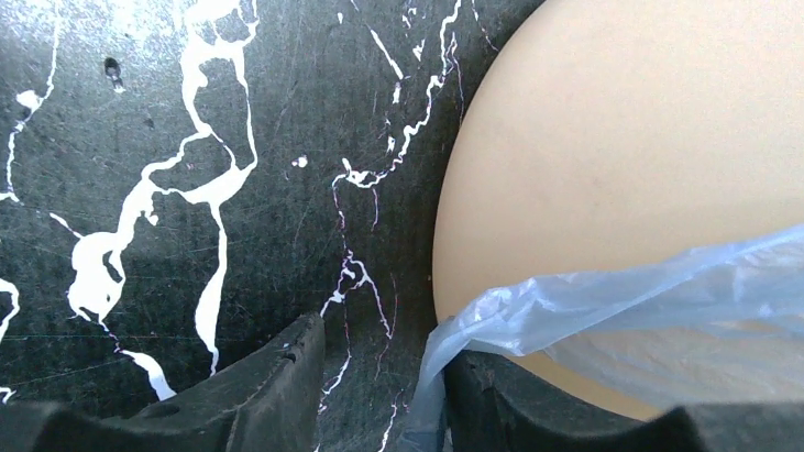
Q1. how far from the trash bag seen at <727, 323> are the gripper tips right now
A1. 9.2 cm

